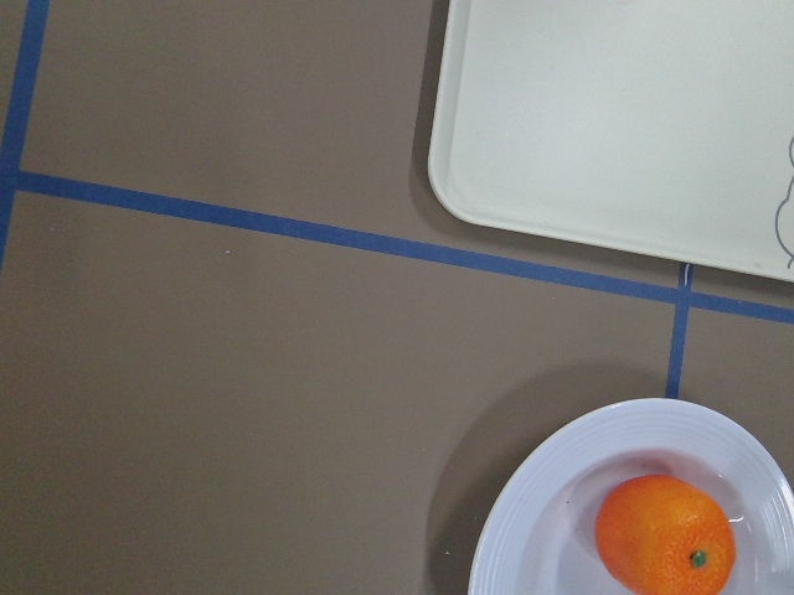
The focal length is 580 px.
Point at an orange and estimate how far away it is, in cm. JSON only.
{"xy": [663, 532], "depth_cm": 31.9}
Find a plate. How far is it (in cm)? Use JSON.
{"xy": [536, 548], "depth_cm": 33.4}
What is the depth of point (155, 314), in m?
0.305
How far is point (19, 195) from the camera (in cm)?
29.1
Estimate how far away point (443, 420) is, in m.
0.338
